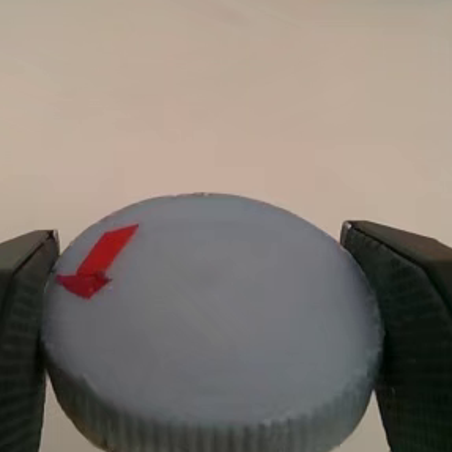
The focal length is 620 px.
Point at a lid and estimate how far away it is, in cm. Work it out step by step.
Location: (211, 329)
Opposite edges: (41, 337), (381, 337)
Span in pixels = 381 − 41 = 340 px
Actual span ≈ 4.3 cm
Distance from the camera = focal length × actual span / span in pixels = 620 × 4.3 / 340 = 7.8 cm
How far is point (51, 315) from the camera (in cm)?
8.2
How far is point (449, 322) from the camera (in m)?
0.068
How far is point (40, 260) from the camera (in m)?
0.086
